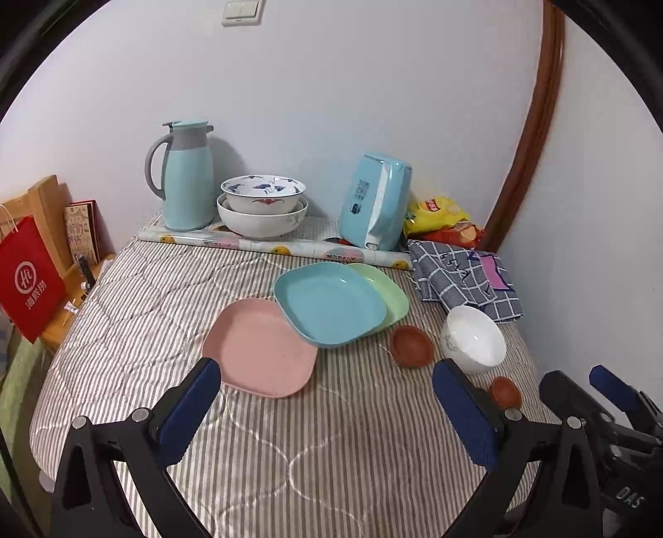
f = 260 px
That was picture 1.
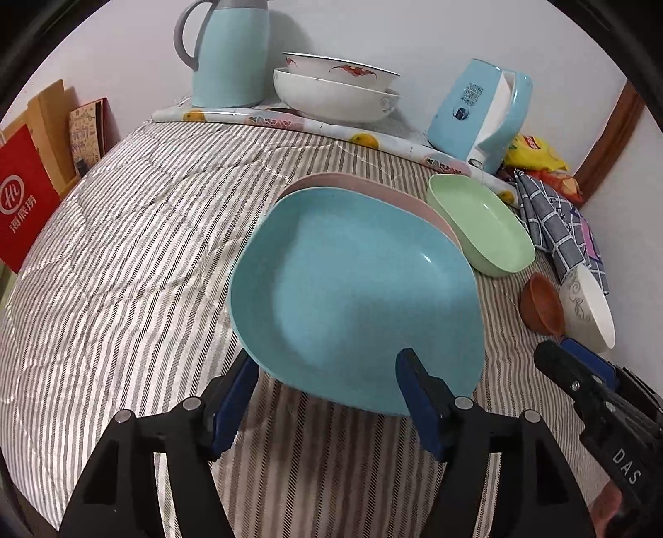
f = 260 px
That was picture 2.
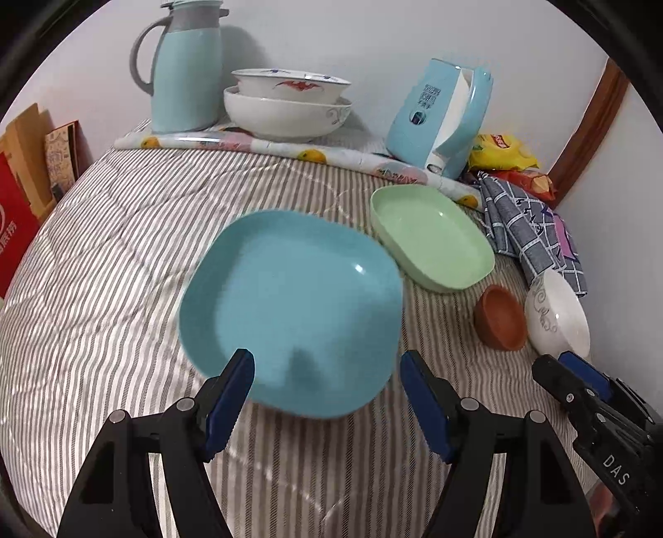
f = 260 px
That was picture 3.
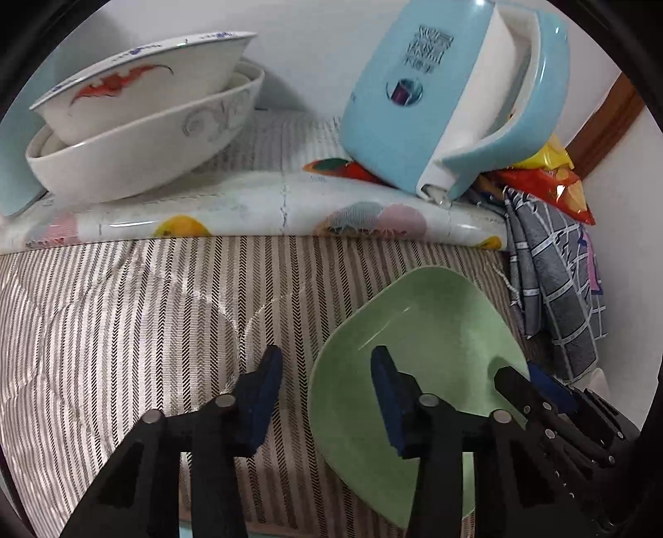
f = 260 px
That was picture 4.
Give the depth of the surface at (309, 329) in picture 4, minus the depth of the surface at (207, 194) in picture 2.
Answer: -6.3cm
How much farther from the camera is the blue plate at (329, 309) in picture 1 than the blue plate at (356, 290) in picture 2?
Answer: 20.4cm
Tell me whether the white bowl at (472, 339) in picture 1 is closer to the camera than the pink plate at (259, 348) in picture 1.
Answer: No
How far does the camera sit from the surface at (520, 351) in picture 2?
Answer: 18.4cm
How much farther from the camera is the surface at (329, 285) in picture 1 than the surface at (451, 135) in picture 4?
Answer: 25.6cm
